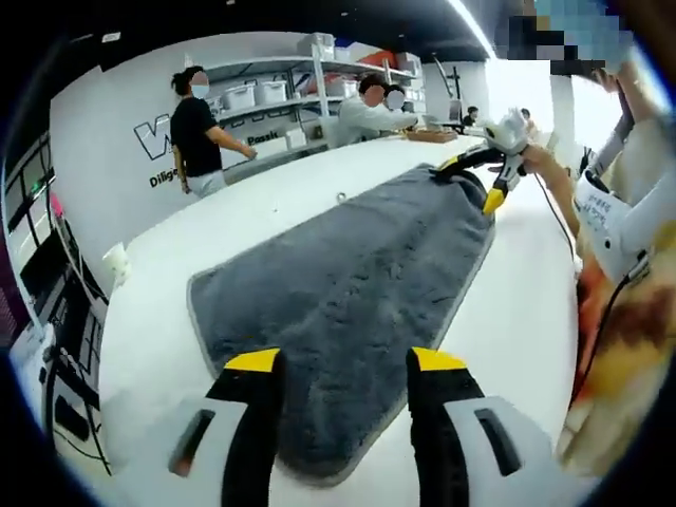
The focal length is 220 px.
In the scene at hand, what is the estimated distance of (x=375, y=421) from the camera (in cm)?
12.7

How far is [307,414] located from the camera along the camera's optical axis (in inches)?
5.36

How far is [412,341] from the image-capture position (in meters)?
0.181

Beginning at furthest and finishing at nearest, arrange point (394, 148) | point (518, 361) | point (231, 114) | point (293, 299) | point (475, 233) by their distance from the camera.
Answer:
point (231, 114) → point (394, 148) → point (475, 233) → point (293, 299) → point (518, 361)

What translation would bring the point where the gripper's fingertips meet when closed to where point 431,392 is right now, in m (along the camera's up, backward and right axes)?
(-0.003, 0.056, 0.036)

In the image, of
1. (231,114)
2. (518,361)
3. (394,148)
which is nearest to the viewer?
(518,361)

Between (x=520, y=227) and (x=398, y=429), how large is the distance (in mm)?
371

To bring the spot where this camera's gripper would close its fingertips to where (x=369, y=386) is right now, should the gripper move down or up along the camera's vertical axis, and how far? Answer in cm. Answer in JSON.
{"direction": "down", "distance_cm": 5.4}

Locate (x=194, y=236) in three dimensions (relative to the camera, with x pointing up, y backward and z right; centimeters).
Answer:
(4.3, -48.4, -37.8)

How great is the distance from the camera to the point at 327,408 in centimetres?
14.0

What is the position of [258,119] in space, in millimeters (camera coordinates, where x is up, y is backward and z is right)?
(1712, -2370, -1081)

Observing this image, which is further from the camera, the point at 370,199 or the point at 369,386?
the point at 370,199

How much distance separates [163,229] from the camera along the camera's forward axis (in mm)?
615

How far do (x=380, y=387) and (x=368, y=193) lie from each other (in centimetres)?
42.3

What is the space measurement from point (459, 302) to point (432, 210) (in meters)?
0.223

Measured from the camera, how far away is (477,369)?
14.6 cm

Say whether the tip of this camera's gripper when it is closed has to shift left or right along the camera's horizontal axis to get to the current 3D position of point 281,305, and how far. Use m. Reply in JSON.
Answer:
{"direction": "left", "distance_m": 0.067}

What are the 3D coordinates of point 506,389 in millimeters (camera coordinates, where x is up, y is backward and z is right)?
(-113, -121, 136)

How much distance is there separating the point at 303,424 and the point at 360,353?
0.079m

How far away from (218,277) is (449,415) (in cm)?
34.3

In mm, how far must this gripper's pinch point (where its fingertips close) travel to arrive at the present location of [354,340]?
75

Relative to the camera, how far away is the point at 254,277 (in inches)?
11.66

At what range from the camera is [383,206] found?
0.426 m

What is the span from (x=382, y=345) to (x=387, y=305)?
0.161ft

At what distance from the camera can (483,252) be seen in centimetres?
26.4

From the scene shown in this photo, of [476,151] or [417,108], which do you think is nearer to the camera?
[476,151]

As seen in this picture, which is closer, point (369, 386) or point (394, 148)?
point (369, 386)
